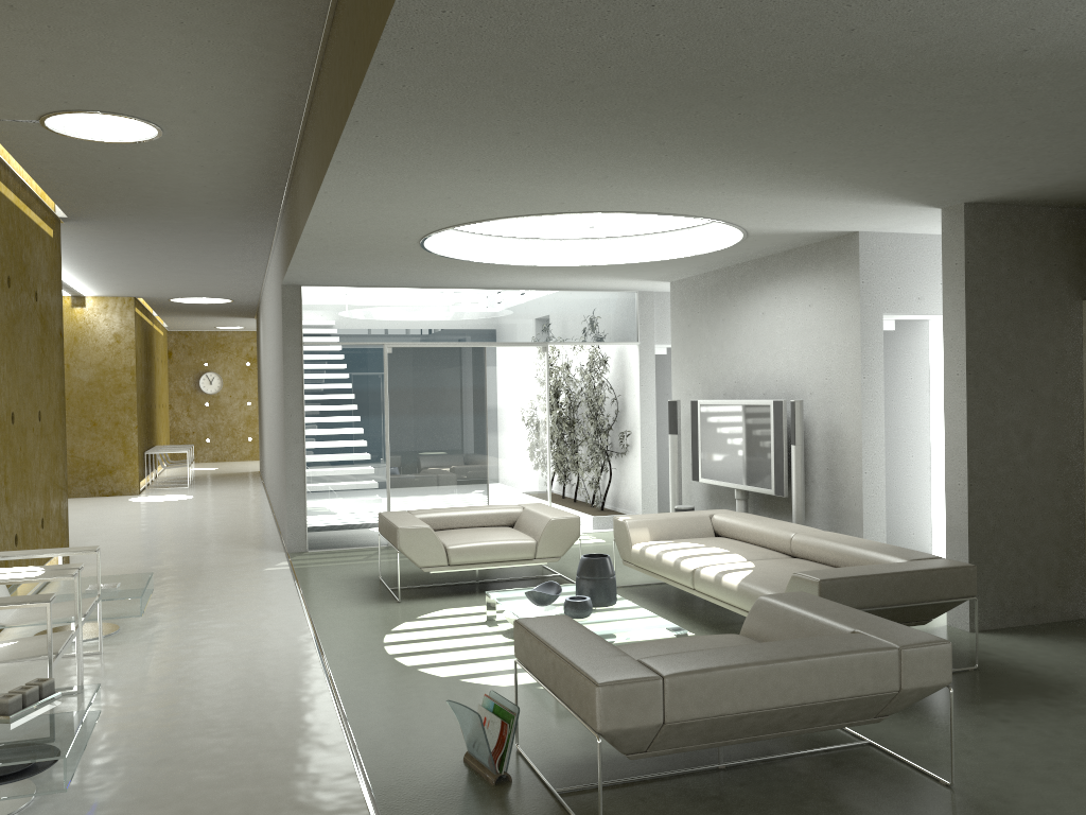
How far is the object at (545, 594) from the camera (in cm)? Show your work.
Opposite edges: (530, 601), (560, 585)
Actual size ≈ 21.9 cm
Apparent size = √((560 - 530)² + (601 - 585)²) = 34 px
Focal length ≈ 940 px
Depth = focal length · actual size / apparent size = 940 · 21.9 / 34 = 605.5 cm
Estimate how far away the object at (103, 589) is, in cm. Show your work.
Opposite edges: (84, 590), (119, 588)
Actual size ≈ 23.3 cm
Apparent size = √((119 - 84)² + (590 - 588)²) = 35 px
Depth = focal length · actual size / apparent size = 940 · 23.3 / 35 = 625.8 cm
